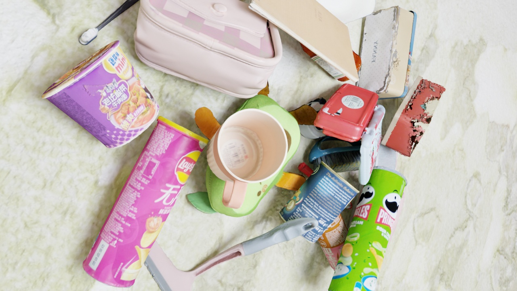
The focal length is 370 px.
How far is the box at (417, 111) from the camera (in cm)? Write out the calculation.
Opposite edges: (431, 81), (396, 151)
Physical size across the line of sight ≈ 15.3 cm
Apparent size = sqrt((431 - 396)^2 + (151 - 81)^2) = 78 px
Depth = focal length * physical size / apparent size = 370 * 15.3 / 78 = 72.6 cm
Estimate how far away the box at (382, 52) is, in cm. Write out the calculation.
Opposite edges: (391, 7), (380, 98)
Physical size across the line of sight ≈ 18.0 cm
Apparent size = sqrt((391 - 380)^2 + (98 - 7)^2) = 92 px
Depth = focal length * physical size / apparent size = 370 * 18.0 / 92 = 72.4 cm
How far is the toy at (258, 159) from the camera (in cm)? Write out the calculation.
Opposite edges: (250, 98), (249, 214)
Physical size across the line of sight ≈ 17.9 cm
Apparent size = sqrt((250 - 249)^2 + (214 - 98)^2) = 116 px
Depth = focal length * physical size / apparent size = 370 * 17.9 / 116 = 57.1 cm
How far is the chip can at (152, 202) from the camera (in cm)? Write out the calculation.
Opposite edges: (184, 127), (103, 283)
Physical size across the line of sight ≈ 22.6 cm
Apparent size = sqrt((184 - 103)^2 + (283 - 127)^2) = 176 px
Depth = focal length * physical size / apparent size = 370 * 22.6 / 176 = 47.5 cm
